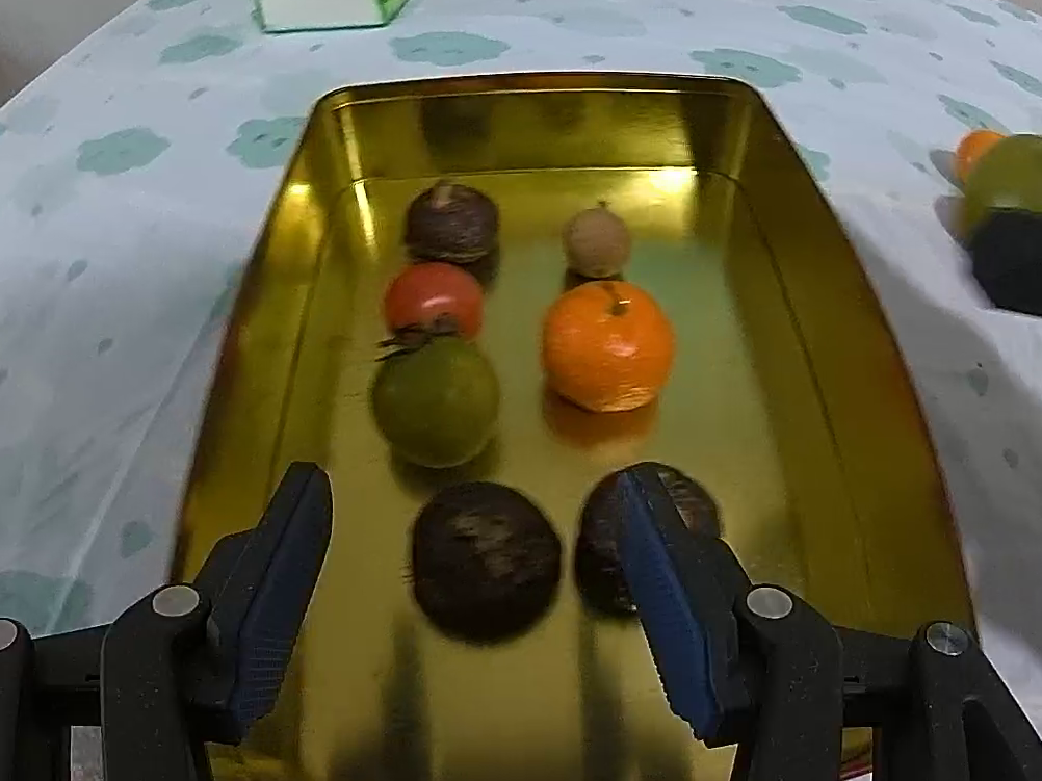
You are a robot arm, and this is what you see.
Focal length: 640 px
the green tomato near (434,392) breadth (inches) = 1.4
line length the green tomato near (434,392) to the red tomato near (422,293) (inches) = 1.5
farthest of the dark brown fruit near (486,551) and the red tomato near (422,293) = red tomato
the gold tin tray near (786,406) depth (inches) = 7.4
